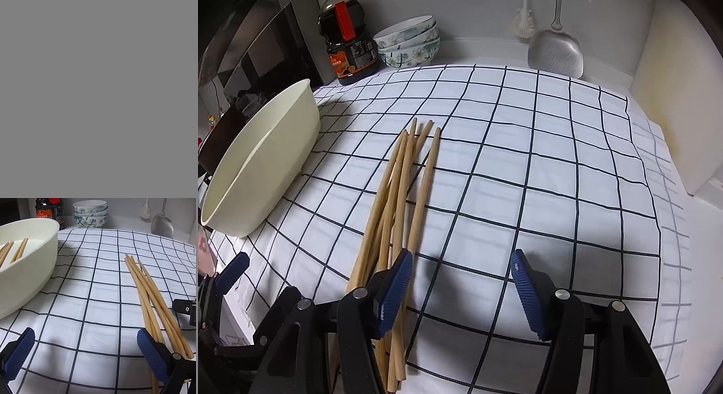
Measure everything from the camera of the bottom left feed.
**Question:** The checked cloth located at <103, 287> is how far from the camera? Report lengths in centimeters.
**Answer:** 20.4 centimeters

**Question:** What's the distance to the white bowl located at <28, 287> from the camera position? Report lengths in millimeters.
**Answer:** 142 millimeters

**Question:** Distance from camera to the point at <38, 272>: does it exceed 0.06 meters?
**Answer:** yes

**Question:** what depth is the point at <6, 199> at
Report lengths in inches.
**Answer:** 10.8 inches

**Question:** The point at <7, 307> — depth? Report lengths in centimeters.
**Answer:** 12.8 centimeters

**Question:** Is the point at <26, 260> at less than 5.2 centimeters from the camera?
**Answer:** no

